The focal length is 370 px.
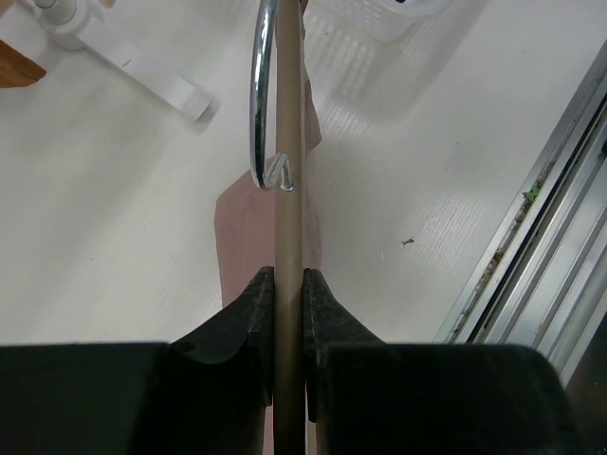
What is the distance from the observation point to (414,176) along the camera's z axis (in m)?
0.38

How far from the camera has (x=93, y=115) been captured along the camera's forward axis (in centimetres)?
39.0

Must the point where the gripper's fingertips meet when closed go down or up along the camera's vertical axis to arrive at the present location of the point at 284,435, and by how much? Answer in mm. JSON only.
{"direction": "down", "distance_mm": 39}

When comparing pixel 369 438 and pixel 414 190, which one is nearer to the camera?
pixel 369 438

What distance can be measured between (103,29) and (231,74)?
13.8 cm

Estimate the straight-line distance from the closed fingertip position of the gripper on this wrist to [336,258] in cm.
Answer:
22.5

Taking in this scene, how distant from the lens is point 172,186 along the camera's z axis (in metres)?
0.38

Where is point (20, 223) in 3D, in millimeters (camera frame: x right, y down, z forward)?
(-296, -10, 380)

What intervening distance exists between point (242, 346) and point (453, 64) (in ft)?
1.34

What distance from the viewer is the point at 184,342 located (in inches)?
2.96

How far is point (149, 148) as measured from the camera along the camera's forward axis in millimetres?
385

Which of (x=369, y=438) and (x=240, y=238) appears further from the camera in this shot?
(x=240, y=238)

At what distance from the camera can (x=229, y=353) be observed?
0.217 feet

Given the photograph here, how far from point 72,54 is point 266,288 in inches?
16.76

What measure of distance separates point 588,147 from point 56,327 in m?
0.57

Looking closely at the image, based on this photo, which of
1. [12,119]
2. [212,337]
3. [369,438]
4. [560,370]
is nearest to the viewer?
[369,438]

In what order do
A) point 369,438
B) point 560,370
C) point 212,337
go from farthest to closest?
point 560,370, point 212,337, point 369,438

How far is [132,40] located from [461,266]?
0.42m

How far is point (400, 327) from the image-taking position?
36.4cm

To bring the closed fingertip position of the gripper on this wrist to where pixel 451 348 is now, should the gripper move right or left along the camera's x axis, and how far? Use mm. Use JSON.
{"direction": "right", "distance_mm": 19}

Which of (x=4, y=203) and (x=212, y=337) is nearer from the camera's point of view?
(x=212, y=337)

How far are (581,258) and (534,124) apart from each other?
0.470 feet

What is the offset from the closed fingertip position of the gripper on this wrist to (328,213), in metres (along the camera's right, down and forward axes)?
(0.028, -0.035, 0.226)

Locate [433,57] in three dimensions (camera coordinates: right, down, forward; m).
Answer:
(0.135, -0.185, 0.388)

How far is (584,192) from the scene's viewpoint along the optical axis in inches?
14.60

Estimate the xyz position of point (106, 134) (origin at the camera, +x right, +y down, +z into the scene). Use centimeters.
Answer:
(-21.0, -10.4, 38.8)

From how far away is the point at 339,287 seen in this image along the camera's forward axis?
368 millimetres
